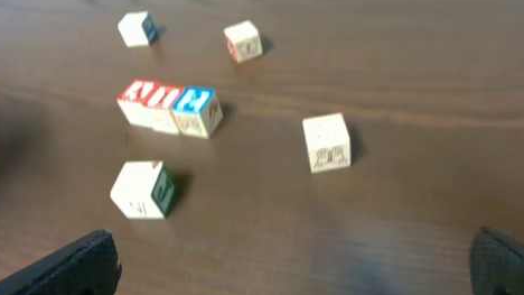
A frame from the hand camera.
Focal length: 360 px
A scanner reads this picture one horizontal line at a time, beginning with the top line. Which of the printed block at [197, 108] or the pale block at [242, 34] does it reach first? the pale block
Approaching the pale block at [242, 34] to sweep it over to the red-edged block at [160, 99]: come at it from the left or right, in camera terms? right
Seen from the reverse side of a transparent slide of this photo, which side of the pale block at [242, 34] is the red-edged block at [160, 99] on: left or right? right
